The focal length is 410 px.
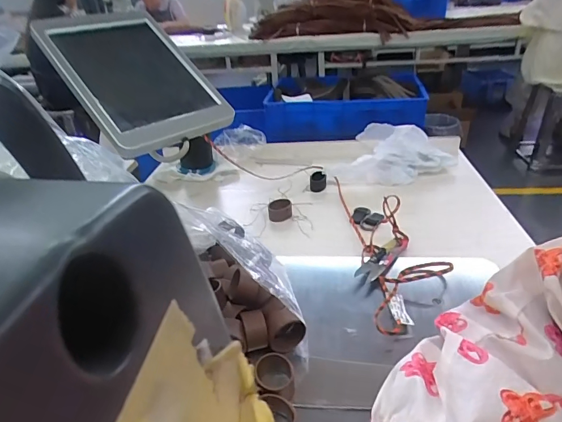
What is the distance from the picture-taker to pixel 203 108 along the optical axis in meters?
0.471

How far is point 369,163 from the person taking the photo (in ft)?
1.969

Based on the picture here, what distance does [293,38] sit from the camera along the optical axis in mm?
2283

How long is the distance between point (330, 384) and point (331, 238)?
0.218m

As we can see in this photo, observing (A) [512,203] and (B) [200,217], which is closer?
(B) [200,217]

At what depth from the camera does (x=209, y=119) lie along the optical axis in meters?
0.463

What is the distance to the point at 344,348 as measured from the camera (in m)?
0.350

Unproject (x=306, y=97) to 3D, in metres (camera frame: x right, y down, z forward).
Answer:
(0.133, -0.595, 2.137)

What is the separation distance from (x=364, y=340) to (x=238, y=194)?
34.1cm

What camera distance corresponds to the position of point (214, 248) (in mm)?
425

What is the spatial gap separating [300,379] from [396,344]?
9.6 centimetres

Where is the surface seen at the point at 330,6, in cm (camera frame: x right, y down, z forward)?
(25.8, -106.5, 211.8)

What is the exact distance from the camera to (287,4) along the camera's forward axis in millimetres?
2170

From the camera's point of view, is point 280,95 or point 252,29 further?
point 252,29

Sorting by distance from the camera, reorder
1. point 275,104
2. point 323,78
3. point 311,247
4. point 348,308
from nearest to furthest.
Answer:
point 348,308, point 311,247, point 275,104, point 323,78

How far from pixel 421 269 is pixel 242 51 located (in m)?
2.278

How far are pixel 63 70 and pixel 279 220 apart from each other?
302mm

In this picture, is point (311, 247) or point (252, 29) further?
point (252, 29)

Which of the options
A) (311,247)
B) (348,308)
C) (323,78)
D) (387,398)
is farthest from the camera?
(323,78)

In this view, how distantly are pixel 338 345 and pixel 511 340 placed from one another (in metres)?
0.144

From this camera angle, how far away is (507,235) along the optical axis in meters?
0.484

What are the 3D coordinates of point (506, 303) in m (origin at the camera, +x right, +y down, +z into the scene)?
(0.144, 0.059, 0.258)

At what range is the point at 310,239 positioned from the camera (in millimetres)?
506
